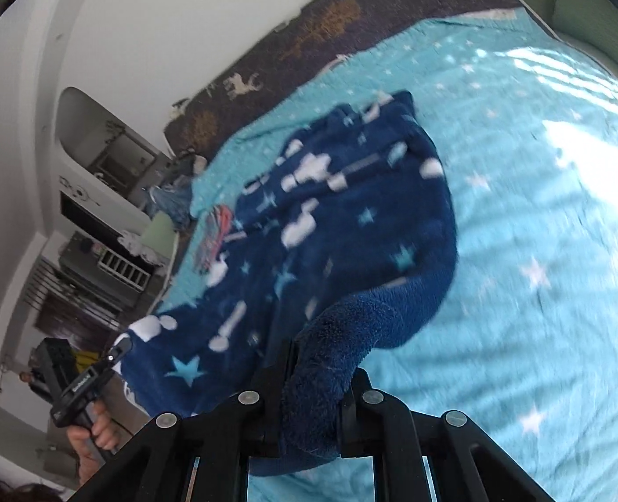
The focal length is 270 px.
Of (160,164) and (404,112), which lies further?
(160,164)

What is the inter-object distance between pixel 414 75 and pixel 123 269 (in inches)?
175.59

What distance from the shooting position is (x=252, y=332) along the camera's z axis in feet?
0.94

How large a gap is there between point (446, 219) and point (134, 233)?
3.57 meters

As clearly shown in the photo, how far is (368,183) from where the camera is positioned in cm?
29.8

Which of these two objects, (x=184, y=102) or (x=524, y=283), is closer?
(x=524, y=283)

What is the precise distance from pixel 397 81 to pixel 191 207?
106.3 centimetres

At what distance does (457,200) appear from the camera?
227mm

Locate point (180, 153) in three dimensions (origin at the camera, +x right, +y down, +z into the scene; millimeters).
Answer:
(-701, -550, 1312)

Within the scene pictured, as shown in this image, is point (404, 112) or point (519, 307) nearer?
point (519, 307)

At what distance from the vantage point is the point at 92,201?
2.54 m

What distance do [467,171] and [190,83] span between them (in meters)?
1.67

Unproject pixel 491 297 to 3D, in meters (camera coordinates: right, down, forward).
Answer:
(0.132, 0.030, 0.163)

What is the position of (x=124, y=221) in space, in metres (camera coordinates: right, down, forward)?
(-2.271, -0.424, 2.784)

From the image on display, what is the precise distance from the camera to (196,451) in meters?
0.06

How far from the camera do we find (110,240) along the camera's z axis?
3305mm

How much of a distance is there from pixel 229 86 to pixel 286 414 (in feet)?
4.88

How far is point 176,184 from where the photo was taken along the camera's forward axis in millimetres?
1373

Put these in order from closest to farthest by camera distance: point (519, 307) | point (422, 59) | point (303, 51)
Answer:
point (519, 307), point (422, 59), point (303, 51)

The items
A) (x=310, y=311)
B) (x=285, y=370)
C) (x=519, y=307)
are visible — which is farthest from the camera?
(x=310, y=311)

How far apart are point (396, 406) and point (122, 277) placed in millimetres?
4627

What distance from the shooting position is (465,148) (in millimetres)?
248

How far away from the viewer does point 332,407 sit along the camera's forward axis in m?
0.07
